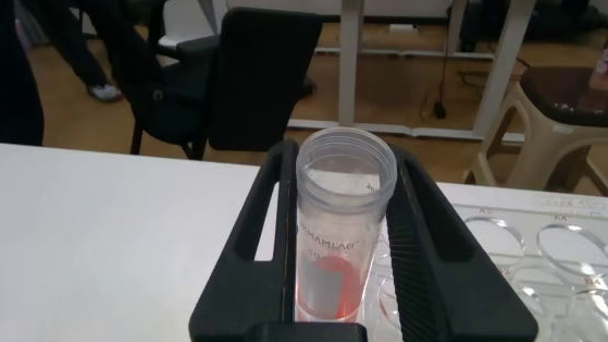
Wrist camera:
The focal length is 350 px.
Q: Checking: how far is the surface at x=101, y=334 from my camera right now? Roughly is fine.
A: 21 cm, roughly.
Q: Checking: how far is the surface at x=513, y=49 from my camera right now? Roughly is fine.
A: 124 cm, roughly.
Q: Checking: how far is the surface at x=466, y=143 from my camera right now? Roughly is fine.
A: 153 cm, roughly.
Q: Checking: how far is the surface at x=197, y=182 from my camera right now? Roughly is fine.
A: 31 cm, roughly.
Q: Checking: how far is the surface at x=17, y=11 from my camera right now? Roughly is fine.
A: 255 cm, roughly.
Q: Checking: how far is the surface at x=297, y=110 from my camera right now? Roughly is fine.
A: 181 cm, roughly.
